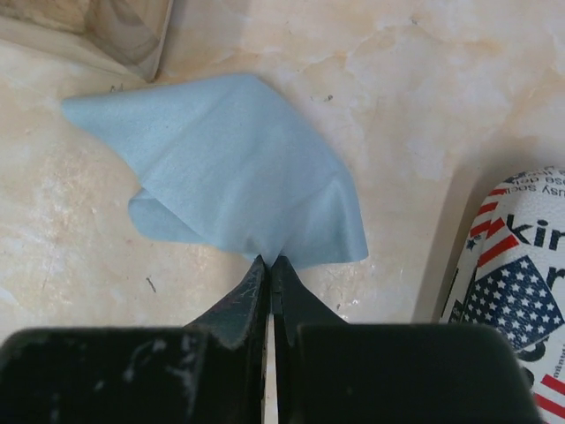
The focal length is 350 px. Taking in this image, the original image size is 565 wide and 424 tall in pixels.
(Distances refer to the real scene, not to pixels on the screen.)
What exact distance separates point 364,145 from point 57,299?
0.149 m

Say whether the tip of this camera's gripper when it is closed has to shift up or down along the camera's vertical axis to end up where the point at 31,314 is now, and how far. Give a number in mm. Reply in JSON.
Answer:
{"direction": "down", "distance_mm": 24}

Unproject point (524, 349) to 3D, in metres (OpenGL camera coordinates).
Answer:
(0.085, -0.047, -0.120)

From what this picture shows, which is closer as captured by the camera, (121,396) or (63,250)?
(121,396)

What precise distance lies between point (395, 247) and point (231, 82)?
0.323 feet

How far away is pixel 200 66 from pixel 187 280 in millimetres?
90

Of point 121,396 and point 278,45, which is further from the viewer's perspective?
point 278,45

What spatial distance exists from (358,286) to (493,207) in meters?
0.063

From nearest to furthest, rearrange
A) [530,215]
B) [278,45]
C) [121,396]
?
[121,396] < [530,215] < [278,45]

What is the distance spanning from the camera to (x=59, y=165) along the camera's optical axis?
5.61 inches

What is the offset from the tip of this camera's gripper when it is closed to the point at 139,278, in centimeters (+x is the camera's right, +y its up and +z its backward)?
(-5.9, -0.8, -0.2)

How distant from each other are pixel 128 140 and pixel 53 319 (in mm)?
87

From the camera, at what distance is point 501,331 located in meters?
0.121

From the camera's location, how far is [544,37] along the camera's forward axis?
0.143m

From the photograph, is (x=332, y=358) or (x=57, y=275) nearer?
(x=332, y=358)

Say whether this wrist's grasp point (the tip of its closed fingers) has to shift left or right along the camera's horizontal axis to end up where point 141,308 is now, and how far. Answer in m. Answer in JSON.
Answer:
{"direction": "left", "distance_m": 0.059}

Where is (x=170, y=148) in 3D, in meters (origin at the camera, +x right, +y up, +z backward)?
(-0.045, 0.027, -0.139)

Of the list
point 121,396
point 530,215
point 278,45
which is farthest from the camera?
point 278,45

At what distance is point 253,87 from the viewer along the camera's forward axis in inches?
5.32

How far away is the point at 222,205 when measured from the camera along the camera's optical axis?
0.144 m

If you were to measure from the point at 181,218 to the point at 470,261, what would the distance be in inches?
4.66

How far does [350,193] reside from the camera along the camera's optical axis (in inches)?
5.72

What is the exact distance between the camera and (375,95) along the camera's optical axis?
14.4cm

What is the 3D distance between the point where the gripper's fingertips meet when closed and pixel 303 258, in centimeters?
1.3

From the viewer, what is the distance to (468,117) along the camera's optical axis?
0.147 m

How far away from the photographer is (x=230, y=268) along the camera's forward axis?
152 mm

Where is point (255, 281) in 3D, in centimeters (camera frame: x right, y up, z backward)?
(-0.9, -2.1, -11.1)
